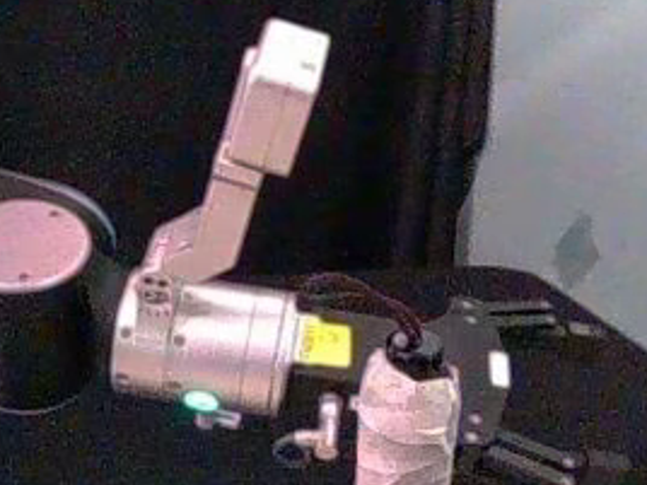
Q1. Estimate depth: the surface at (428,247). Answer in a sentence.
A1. The estimated depth of the surface at (428,247) from the camera is 43.0 inches.

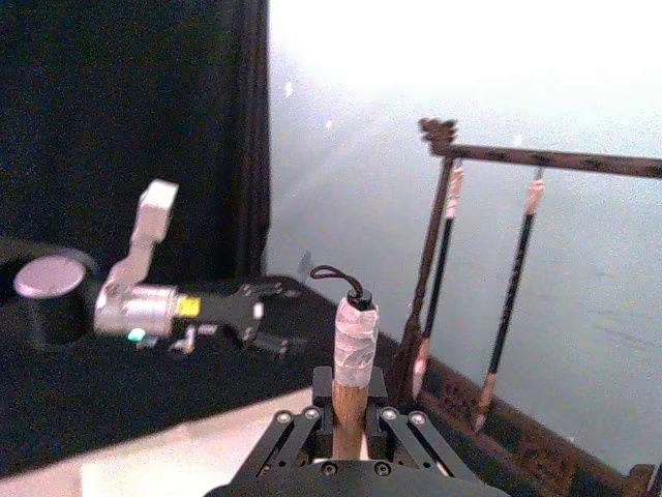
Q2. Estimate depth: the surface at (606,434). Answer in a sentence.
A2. The estimated depth of the surface at (606,434) from the camera is 18.3 inches.

